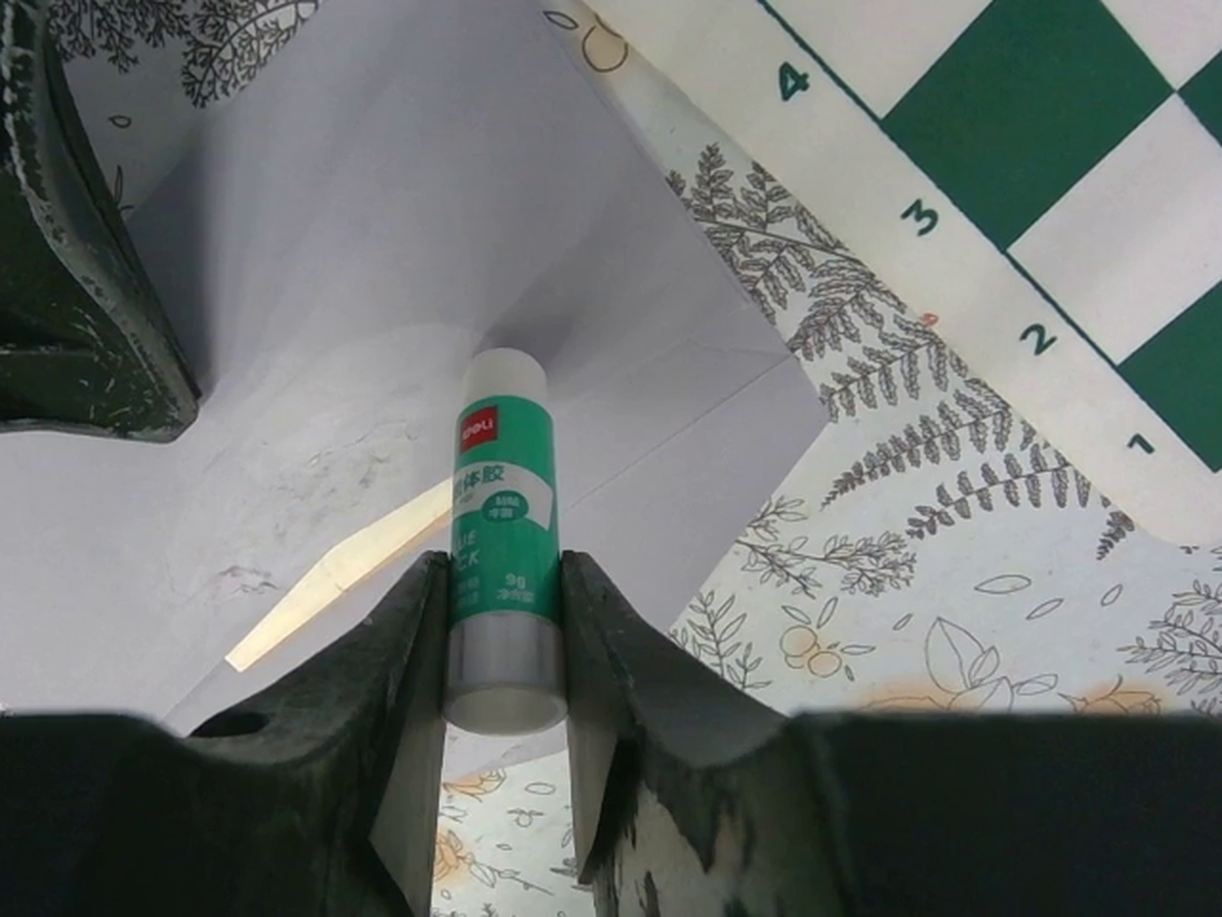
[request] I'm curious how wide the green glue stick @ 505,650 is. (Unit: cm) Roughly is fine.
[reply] 2
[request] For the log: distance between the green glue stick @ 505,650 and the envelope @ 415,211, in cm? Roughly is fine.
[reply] 9
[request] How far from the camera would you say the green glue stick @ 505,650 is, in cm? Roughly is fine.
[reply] 12
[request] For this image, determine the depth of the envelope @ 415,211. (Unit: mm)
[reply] 164
